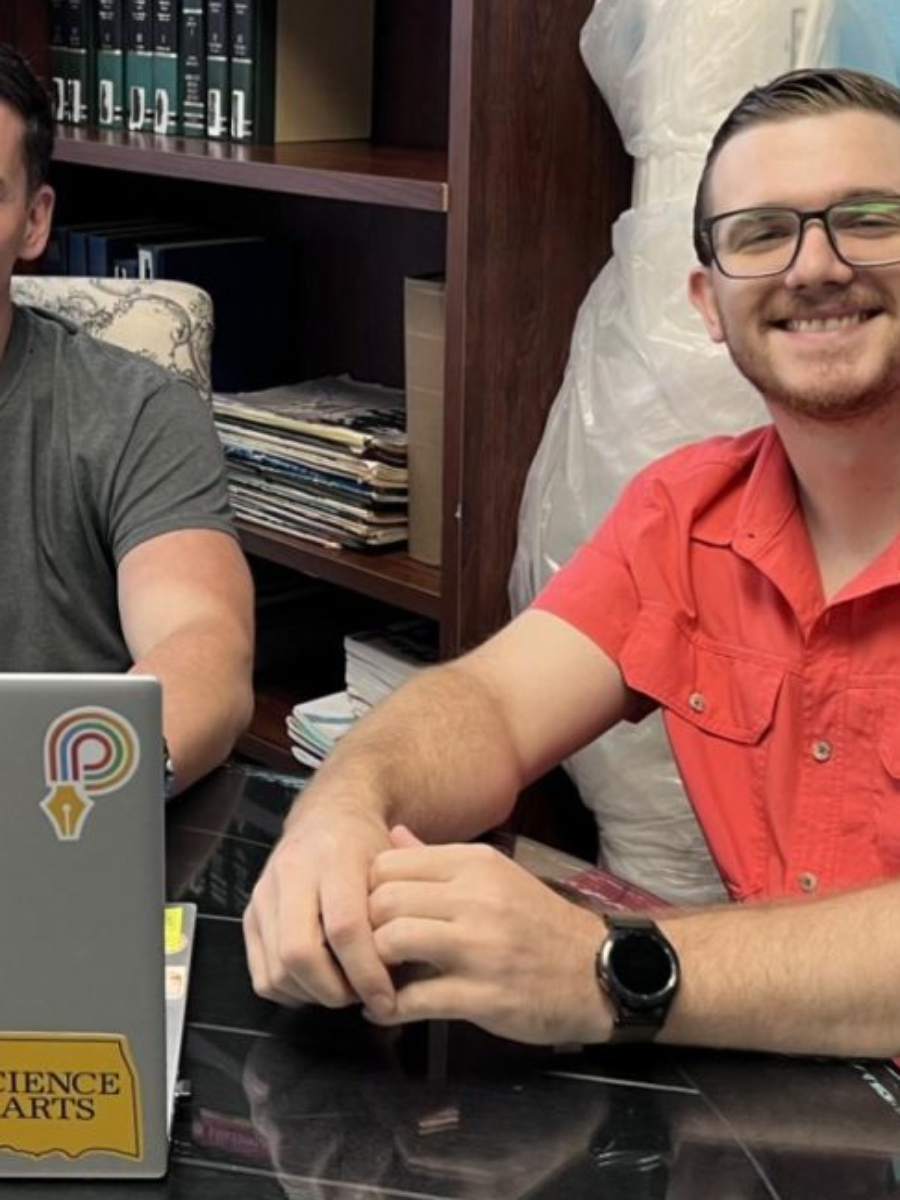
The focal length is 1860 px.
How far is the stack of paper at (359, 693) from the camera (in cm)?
240.8
